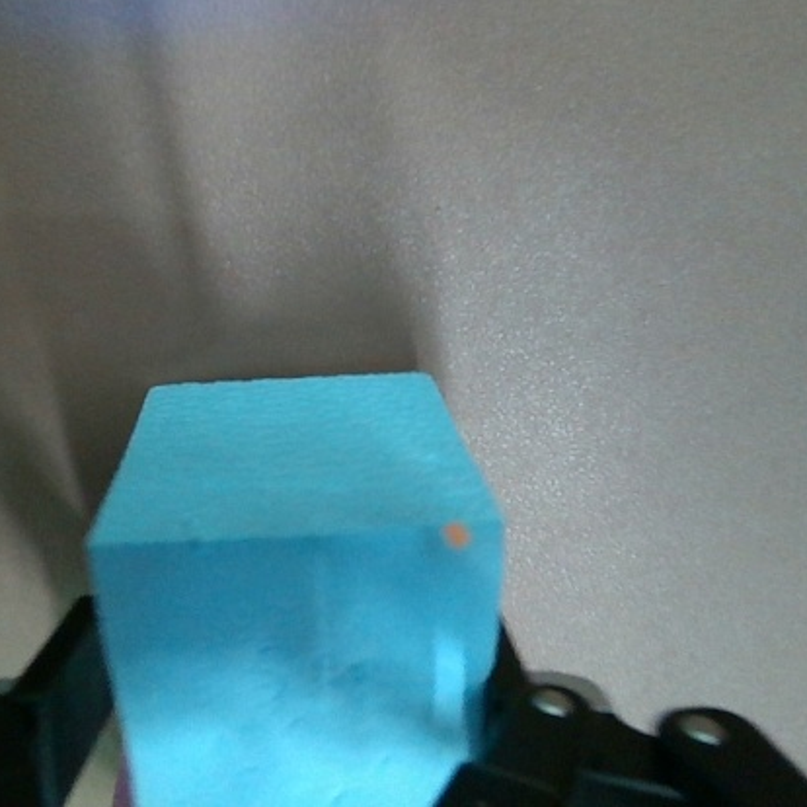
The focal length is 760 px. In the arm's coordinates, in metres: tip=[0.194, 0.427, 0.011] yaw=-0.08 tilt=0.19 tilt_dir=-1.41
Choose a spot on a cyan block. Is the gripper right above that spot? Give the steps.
Cyan block: pixel (299, 535)
Going straight down, the gripper lands at: (286, 616)
Gap right in the picture ~ 0.003 m
Gap up in the picture ~ 0.044 m
Picture right, in the arm's axes = (cos(yaw), sin(yaw)) = (cos(-0.08), sin(-0.08)) = (0.997, -0.080)
Picture up, in the arm's axes = (-sin(yaw), cos(yaw)) = (0.080, 0.997)
Move = gap right * picture right + gap up * picture up = 0.003 * (0.997, -0.080) + 0.044 * (0.080, 0.997) = (0.007, 0.044) m
New position = tip + move = (0.194, 0.427) + (0.007, 0.044) = (0.201, 0.471) m
Distance to move = sqrt(0.007**2 + 0.044**2) = 0.045 m
Lined up (within 0.02 m)? 0.045 >= 0.02, so no
